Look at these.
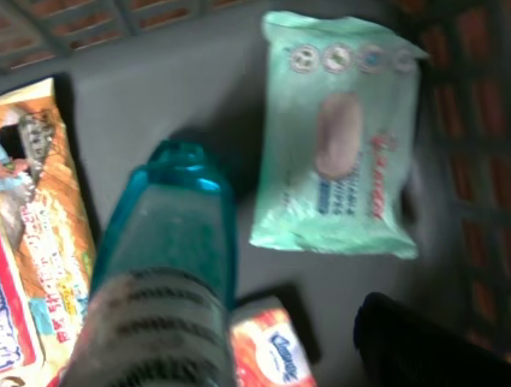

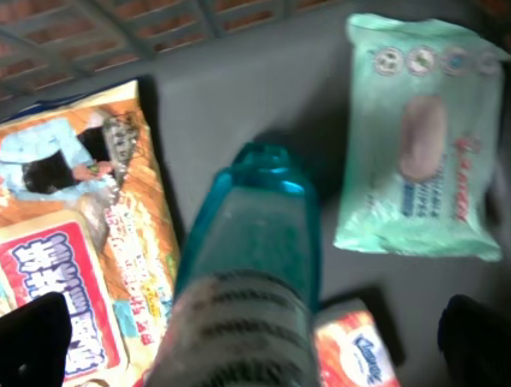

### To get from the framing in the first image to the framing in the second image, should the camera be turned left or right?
Left

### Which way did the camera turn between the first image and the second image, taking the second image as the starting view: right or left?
Right

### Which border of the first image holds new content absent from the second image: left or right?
Right

